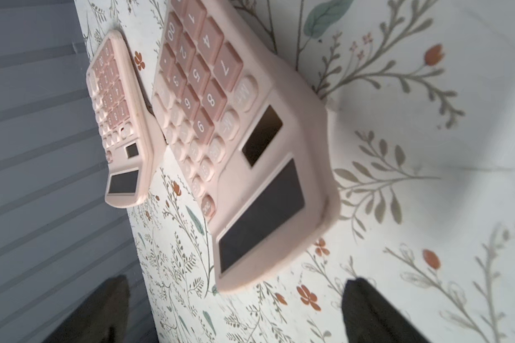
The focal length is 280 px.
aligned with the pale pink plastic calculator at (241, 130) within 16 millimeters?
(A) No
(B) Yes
(A) No
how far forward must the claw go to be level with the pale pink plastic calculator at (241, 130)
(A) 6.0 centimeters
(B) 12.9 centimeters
(A) 6.0 centimeters
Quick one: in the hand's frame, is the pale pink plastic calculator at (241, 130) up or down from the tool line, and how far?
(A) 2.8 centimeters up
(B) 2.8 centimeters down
(A) 2.8 centimeters up
